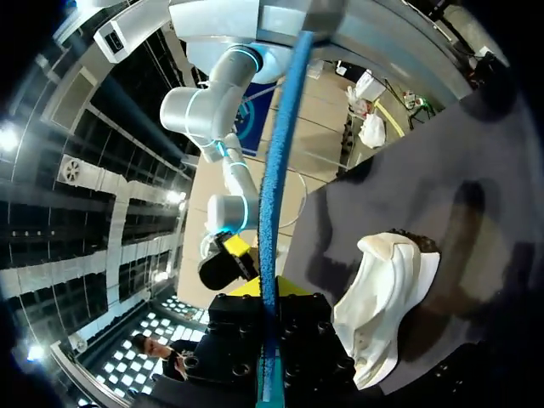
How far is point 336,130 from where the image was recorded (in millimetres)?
2339

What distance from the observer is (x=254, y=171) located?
2.15 m

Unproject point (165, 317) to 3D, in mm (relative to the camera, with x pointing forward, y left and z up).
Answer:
(5507, 4367, -4534)

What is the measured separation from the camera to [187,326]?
18.097ft

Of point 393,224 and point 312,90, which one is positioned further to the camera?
point 312,90

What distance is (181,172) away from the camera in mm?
6381

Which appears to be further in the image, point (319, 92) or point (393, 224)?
point (319, 92)

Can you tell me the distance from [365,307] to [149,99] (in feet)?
19.71

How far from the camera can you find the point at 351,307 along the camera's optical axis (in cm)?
22.1

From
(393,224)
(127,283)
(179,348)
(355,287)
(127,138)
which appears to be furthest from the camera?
(127,283)

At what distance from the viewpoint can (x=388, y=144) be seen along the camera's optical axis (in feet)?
4.58

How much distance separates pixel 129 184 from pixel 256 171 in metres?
4.36

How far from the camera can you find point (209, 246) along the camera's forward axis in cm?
40.8

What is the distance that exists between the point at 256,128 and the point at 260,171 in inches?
21.48

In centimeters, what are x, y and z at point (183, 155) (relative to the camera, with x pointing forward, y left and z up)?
(594.4, 325.1, 195.6)

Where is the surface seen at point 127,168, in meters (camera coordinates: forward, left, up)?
(3.971, 4.196, 1.170)

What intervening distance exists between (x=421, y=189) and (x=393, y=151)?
139mm

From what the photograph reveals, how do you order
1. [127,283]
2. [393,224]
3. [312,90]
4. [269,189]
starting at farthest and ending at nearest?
[127,283] > [312,90] > [393,224] > [269,189]

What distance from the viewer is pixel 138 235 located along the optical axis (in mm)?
5030

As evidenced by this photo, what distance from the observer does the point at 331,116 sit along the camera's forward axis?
2316 millimetres

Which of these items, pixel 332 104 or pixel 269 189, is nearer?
pixel 269 189

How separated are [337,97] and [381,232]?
9.040 ft

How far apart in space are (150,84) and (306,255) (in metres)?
5.77
